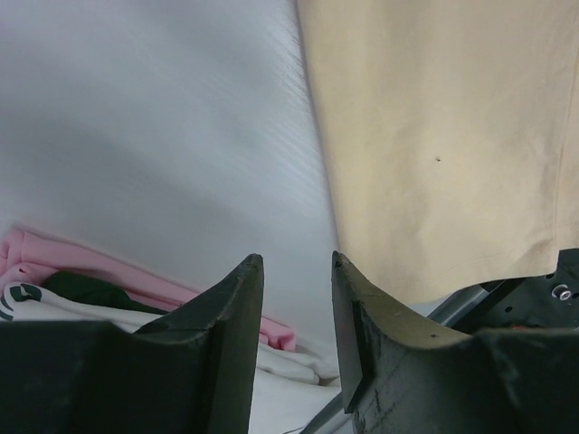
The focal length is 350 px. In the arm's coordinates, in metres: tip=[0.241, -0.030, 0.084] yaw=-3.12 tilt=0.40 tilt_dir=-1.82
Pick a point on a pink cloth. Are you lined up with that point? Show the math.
Pink cloth: pixel (31, 258)
Spot straight below the gripper: (284, 193)
Gap right in the image ≈ -0.145 m
Gap up in the image ≈ -0.022 m
Image right, in the arm's axes = (cos(yaw), sin(yaw)) = (cos(-3.12), sin(-3.12)) = (-1.000, -0.022)
Image up, in the arm's axes = (-sin(yaw), cos(yaw)) = (0.022, -1.000)
Move = gap right × image right + gap up × image up = -0.145 × (-1.000, -0.022) + (-0.022) × (0.022, -1.000) = (0.145, 0.025) m
Target = tip + move = (0.241, -0.030) + (0.145, 0.025) = (0.386, -0.005) m
Distance to move = √(0.145² + 0.025²) = 0.147 m
Lined up (within 0.02 m)? 0.147 ≥ 0.02, so no
